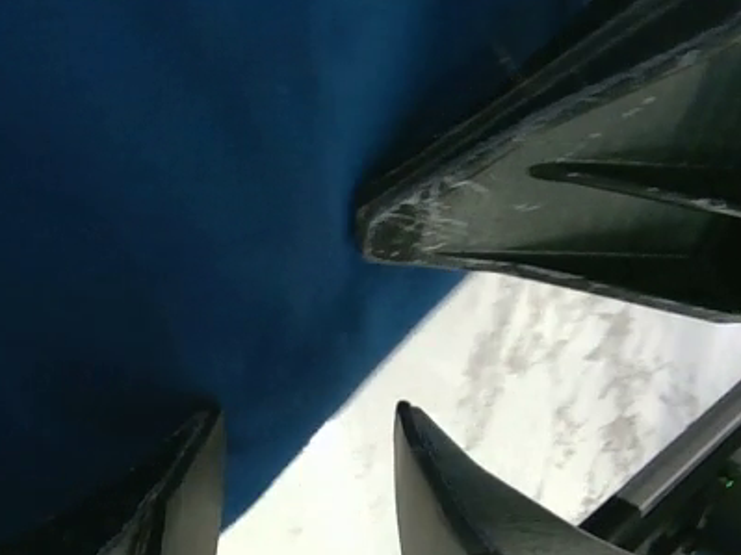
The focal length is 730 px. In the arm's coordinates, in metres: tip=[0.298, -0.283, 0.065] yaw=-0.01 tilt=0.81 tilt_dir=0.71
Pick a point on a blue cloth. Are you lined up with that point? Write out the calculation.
Blue cloth: at (45, 138)
Spot straight below the gripper: (224, 375)
Error right in the picture ≈ -0.037 m
Error up in the picture ≈ 0.058 m
Picture right, in the arm's axes = (cos(yaw), sin(yaw)) = (cos(-0.01), sin(-0.01)) = (1.000, -0.010)
Picture up, in the arm's axes = (-sin(yaw), cos(yaw)) = (0.010, 1.000)
Move = error right * picture right + error up * picture up = -0.037 * (1.000, -0.010) + 0.058 * (0.010, 1.000) = (-0.036, 0.058) m
New position = tip + move = (0.298, -0.283) + (-0.036, 0.058) = (0.262, -0.225) m
Distance to move = sqrt((-0.036)^2 + 0.058^2) = 0.068 m
Lined up (within 0.02 m)? 0.068 >= 0.02, so no
